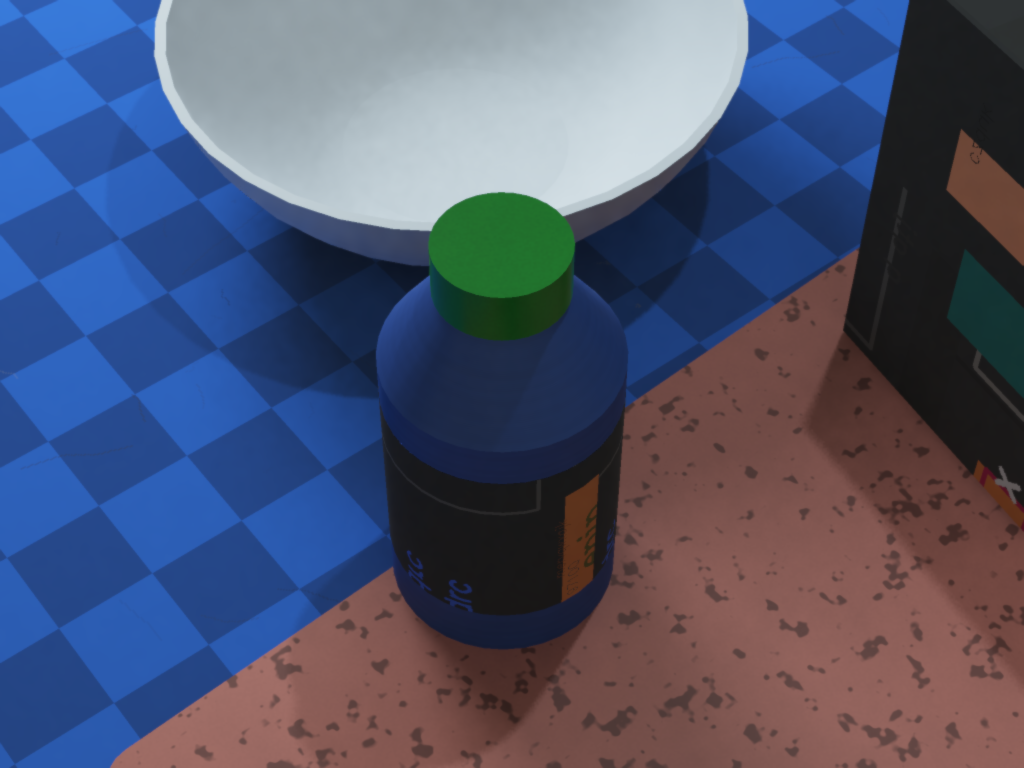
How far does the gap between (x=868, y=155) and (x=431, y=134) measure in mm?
130

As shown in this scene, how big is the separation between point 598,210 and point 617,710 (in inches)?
5.01

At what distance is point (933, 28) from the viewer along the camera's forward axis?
43.4 centimetres

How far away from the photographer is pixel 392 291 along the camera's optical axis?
0.537 metres

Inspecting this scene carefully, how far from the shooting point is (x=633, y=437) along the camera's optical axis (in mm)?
503

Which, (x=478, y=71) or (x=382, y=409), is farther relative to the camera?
(x=478, y=71)

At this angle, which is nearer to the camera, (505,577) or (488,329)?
(488,329)

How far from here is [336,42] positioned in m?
0.587

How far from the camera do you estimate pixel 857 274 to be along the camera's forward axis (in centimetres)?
50.7

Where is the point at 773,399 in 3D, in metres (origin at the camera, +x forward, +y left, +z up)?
(0.511, -0.069, -0.004)

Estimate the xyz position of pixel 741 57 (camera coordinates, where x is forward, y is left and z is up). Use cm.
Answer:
(52.3, -6.2, 8.9)

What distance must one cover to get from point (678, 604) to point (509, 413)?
0.309ft

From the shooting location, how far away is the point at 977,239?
17.76 inches

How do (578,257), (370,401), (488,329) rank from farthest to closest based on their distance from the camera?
(578,257), (370,401), (488,329)

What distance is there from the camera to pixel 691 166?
0.569 meters

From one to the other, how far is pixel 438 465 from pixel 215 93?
0.183 m

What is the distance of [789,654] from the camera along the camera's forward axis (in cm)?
46.1
